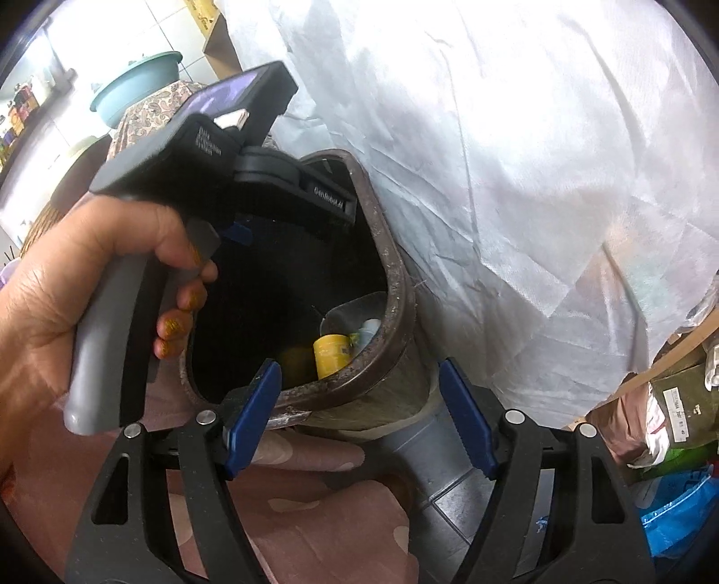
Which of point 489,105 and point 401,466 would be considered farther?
point 401,466

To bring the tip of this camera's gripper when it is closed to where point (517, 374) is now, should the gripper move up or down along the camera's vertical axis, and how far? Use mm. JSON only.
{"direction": "down", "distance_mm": 41}

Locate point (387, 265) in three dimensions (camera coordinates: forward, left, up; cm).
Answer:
(18.4, -1.8, 1.7)

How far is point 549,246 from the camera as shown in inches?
4.50

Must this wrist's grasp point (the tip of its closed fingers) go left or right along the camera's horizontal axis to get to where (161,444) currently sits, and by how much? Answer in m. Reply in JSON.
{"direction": "left", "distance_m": 0.066}

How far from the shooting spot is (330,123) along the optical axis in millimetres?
312

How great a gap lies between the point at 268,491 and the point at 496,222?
1.245ft

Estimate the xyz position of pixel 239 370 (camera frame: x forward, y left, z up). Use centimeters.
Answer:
(28.0, 13.5, -9.0)

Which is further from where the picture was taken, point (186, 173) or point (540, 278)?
point (540, 278)

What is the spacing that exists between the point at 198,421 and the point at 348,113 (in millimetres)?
285

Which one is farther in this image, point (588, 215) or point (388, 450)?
point (388, 450)

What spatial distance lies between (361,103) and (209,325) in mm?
259

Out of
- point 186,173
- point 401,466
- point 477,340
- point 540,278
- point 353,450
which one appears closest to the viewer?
point 186,173

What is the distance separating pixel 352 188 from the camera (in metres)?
0.32

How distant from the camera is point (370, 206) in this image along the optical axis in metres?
0.22

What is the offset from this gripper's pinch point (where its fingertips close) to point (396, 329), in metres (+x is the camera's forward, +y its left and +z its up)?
(0.029, -0.020, 0.014)

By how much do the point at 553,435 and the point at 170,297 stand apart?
0.17m

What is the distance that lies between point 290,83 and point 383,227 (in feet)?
0.41

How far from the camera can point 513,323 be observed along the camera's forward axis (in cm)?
17.2

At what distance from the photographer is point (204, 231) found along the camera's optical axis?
0.410 feet

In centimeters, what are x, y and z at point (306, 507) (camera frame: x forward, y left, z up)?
(25.9, 6.7, -27.0)

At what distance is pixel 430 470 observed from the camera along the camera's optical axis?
51.7 centimetres

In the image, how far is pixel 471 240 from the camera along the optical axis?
16.8cm

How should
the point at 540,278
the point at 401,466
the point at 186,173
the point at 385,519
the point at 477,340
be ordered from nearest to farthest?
the point at 186,173
the point at 540,278
the point at 477,340
the point at 385,519
the point at 401,466

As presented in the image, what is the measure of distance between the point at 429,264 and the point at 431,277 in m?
0.02

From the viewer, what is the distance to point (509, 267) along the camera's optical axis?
14.6cm

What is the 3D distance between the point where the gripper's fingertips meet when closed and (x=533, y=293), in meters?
0.11
